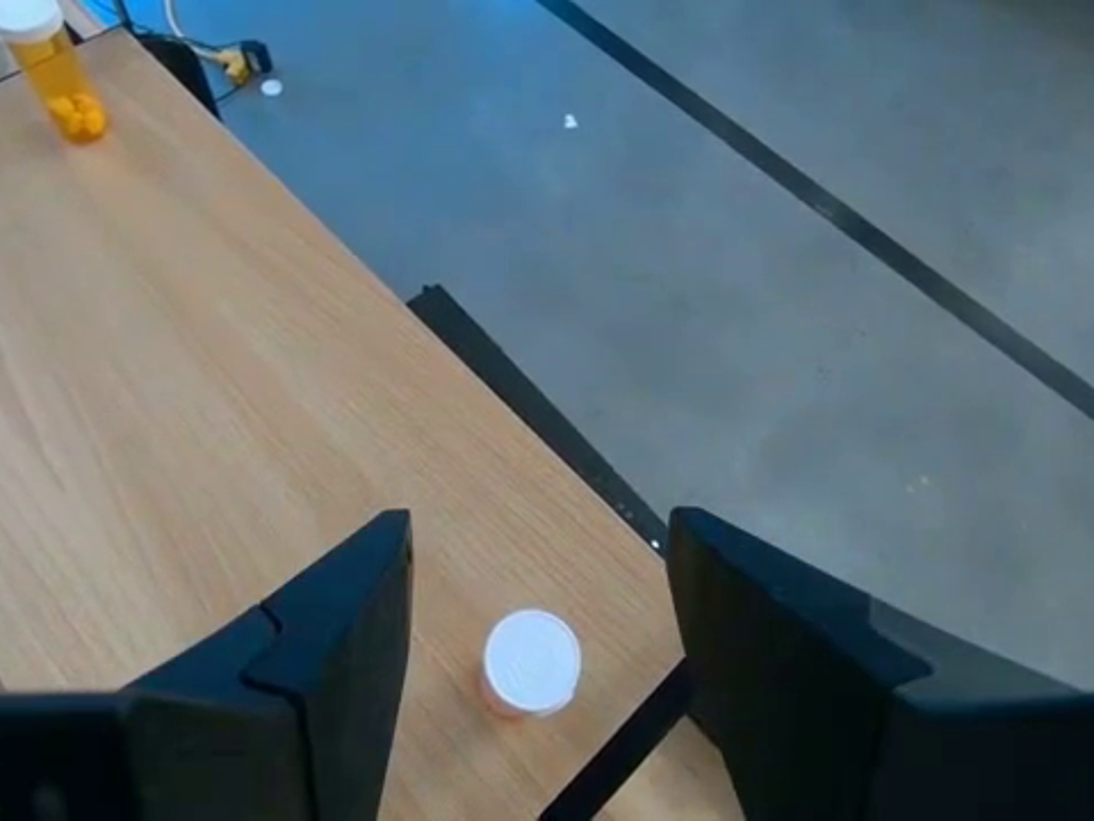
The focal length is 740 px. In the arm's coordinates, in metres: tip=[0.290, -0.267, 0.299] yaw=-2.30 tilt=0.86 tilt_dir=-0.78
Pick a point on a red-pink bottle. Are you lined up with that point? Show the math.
Red-pink bottle: pixel (534, 662)
Going straight down, the gripper lands at: (499, 658)
Offset right in the image: about 0.009 m
Offset up in the image: about -0.001 m
Image right, in the arm's axes = (cos(yaw), sin(yaw)) = (cos(-2.30), sin(-2.30)) = (-0.666, -0.746)
Image up, in the arm's axes = (-sin(yaw), cos(yaw)) = (0.746, -0.666)
Move = offset right * image right + offset up * image up = 0.009 * (-0.666, -0.746) + (-0.001) * (0.746, -0.666) = (-0.007, -0.006) m
Goal = tip + move = (0.290, -0.267) + (-0.007, -0.006) = (0.283, -0.273) m
Distance to move = sqrt((-0.007)^2 + (-0.006)^2) = 0.009 m
Lined up (within 0.02 m)? 0.009 < 0.02, so yes
